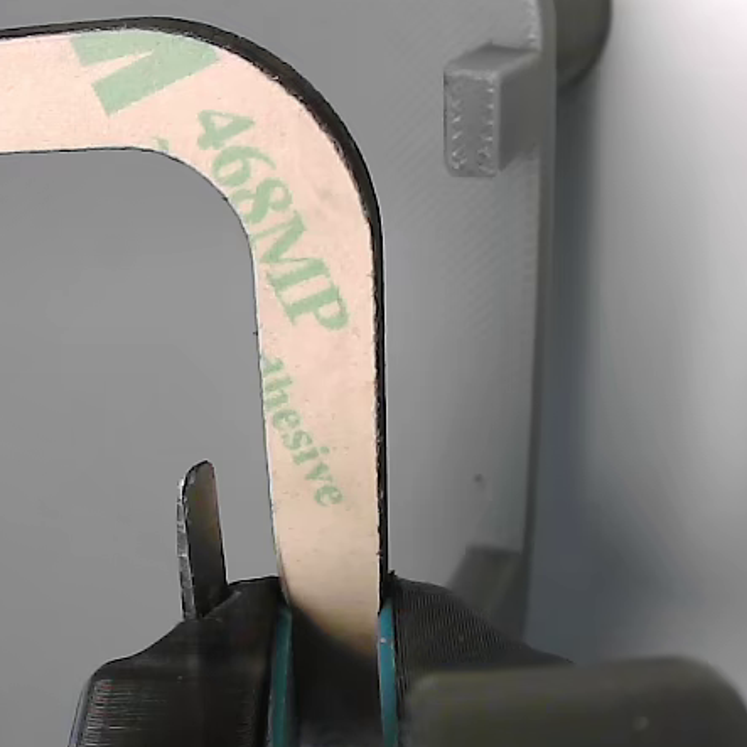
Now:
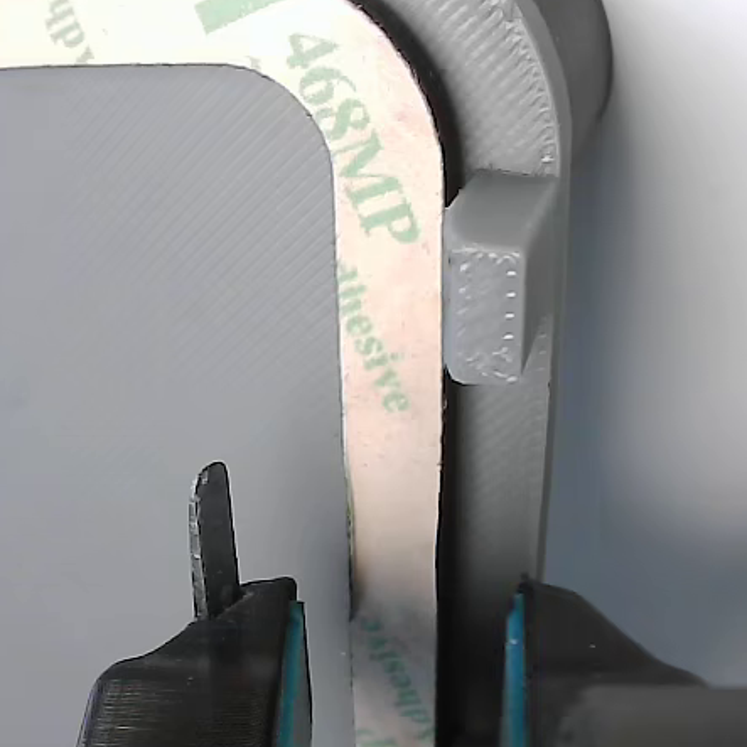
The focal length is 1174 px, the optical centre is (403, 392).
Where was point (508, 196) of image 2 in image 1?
[497, 54]
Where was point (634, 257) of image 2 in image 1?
[632, 167]
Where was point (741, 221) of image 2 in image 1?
[719, 137]
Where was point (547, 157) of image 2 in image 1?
[531, 34]
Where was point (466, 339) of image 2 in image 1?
[459, 140]
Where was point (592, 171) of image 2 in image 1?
[596, 94]
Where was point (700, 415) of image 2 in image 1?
[690, 308]
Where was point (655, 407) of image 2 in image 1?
[651, 299]
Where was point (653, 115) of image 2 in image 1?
[645, 48]
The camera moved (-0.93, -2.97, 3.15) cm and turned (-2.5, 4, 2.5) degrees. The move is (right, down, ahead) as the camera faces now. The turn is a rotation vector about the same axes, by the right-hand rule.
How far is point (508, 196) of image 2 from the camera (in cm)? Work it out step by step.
Match in image 1: (497, 54)
Lens distortion: too large to triangulate
Depth ≈ 10.4 cm
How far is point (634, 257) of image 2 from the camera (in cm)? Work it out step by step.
Match in image 1: (632, 167)
Lens distortion: too large to triangulate
Depth ≈ 16.7 cm
